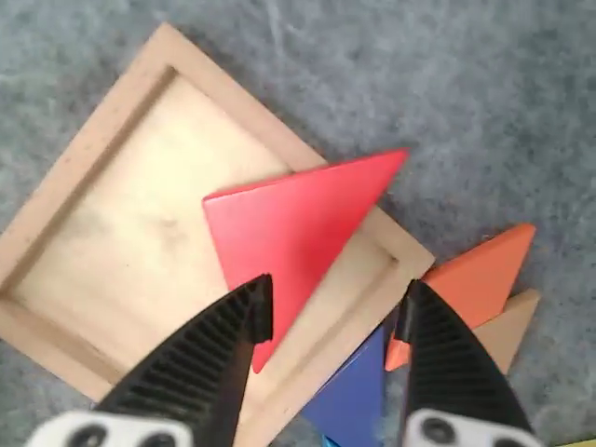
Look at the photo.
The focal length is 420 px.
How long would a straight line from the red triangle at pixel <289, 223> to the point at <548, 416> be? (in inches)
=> I'd say 5.5 in.
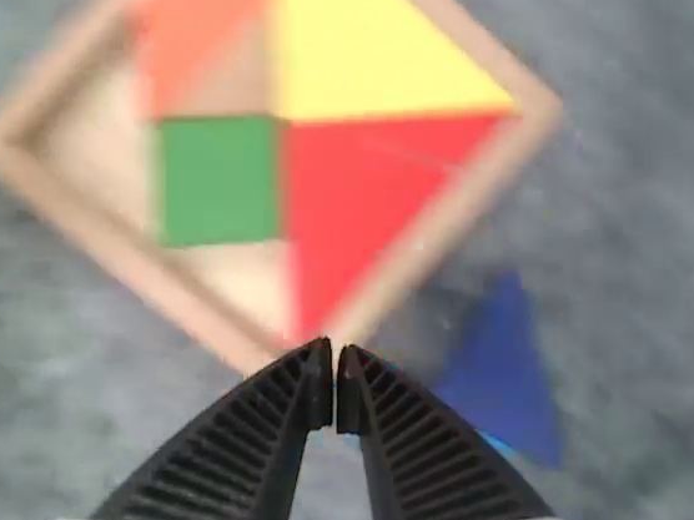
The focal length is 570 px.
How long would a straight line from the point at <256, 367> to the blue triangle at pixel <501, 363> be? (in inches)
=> I'd say 2.9 in.
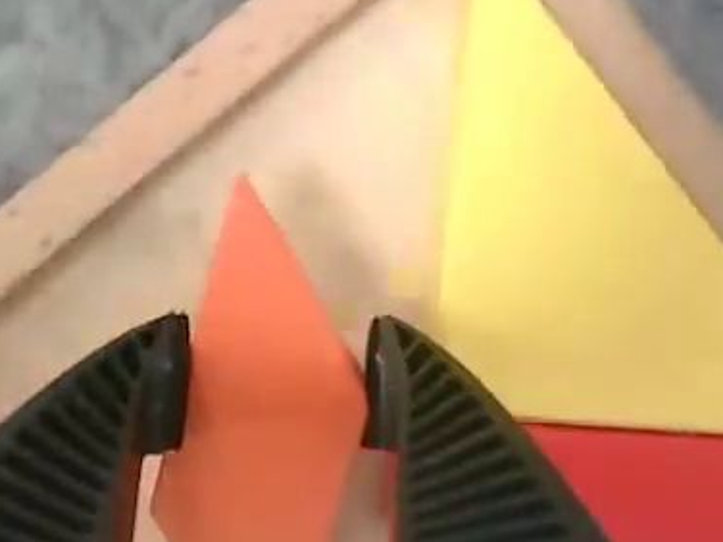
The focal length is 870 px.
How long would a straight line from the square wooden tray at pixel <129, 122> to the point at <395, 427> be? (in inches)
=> I'd say 2.2 in.
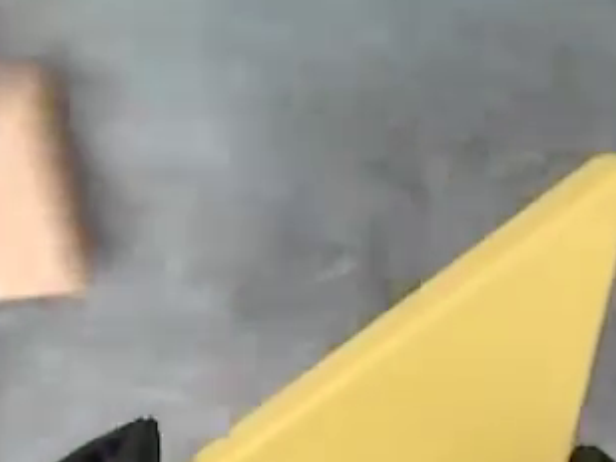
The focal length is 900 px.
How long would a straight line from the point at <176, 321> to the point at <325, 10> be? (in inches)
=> I'd say 2.1 in.
